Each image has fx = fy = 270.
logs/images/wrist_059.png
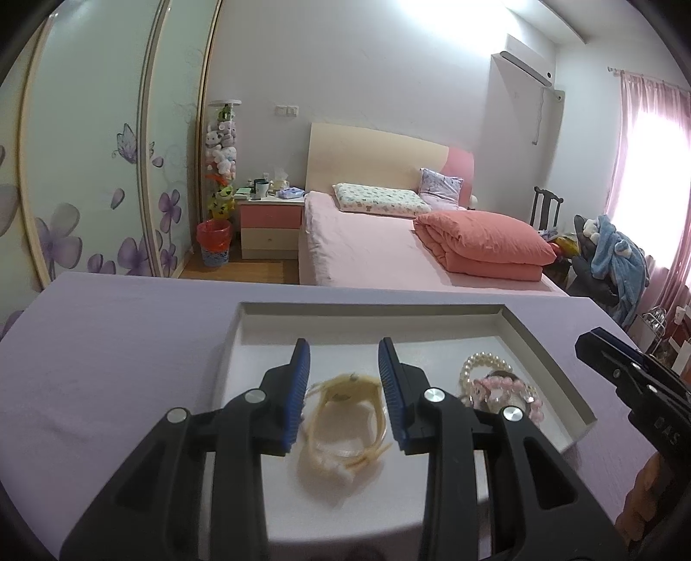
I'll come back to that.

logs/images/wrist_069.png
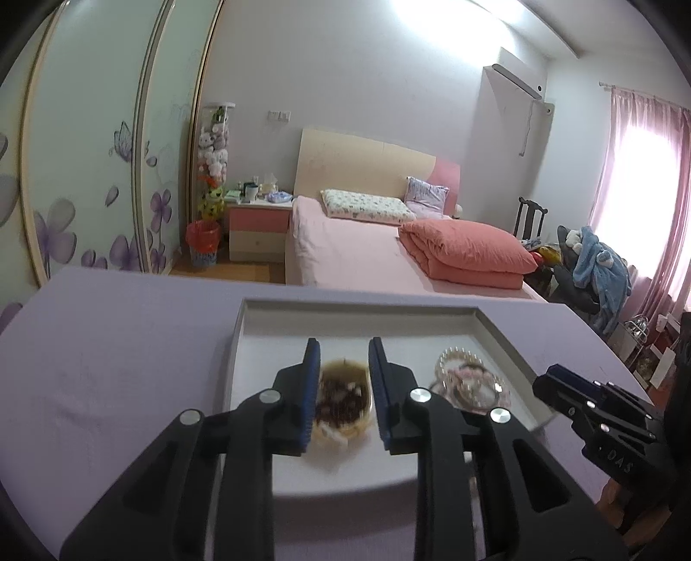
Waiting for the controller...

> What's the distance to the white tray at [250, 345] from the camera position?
Roughly 0.9ft.
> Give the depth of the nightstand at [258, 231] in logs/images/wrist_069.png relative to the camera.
Looks like 6.0ft.
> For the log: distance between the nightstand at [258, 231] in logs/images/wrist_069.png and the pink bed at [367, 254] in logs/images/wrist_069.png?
Somewhere around 3.0ft.
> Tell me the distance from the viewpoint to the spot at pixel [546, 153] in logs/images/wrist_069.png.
Its depth is about 7.0ft.
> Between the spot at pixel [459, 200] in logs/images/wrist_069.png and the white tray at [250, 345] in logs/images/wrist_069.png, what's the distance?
I'd say 8.6ft.
